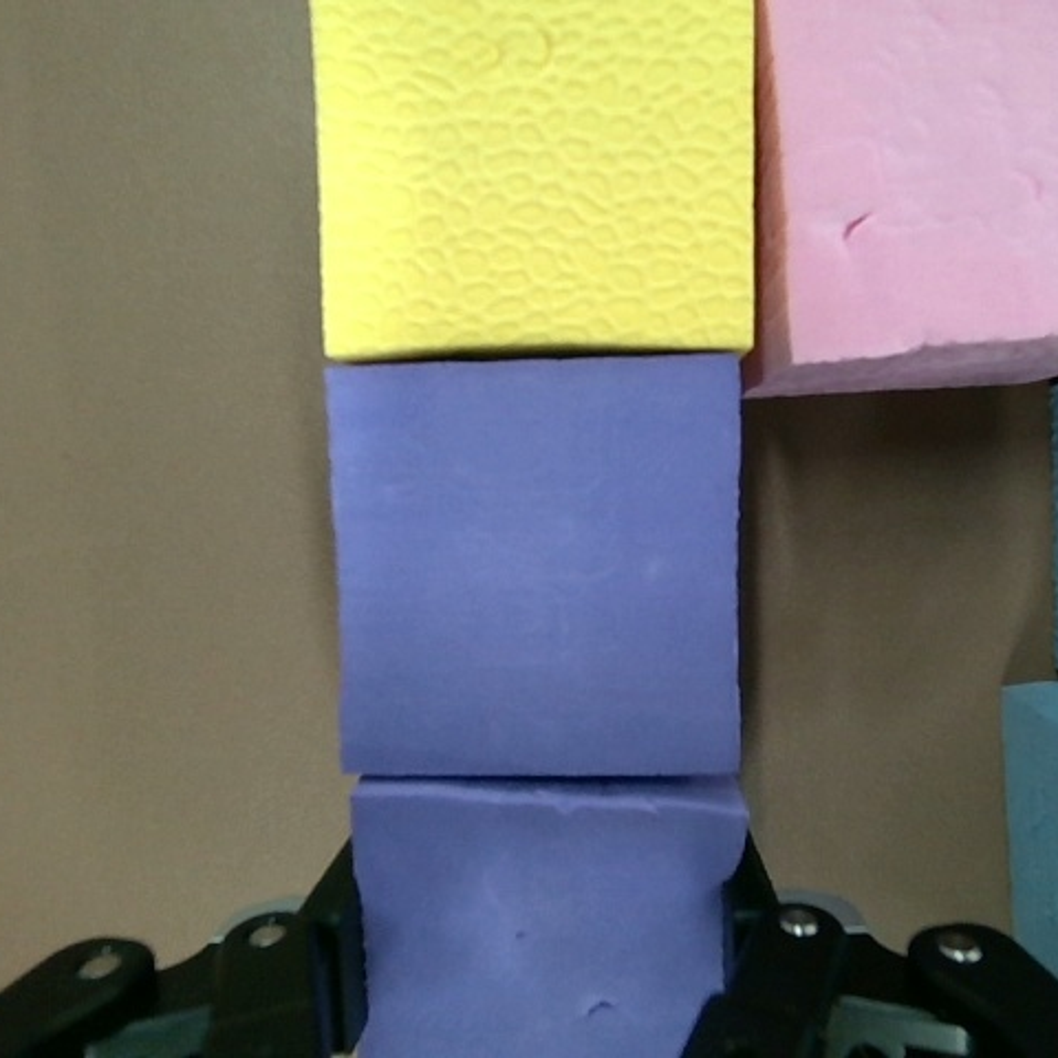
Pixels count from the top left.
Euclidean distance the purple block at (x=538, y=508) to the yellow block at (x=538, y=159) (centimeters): 5
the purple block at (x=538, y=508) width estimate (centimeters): 6
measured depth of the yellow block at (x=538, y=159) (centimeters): 12
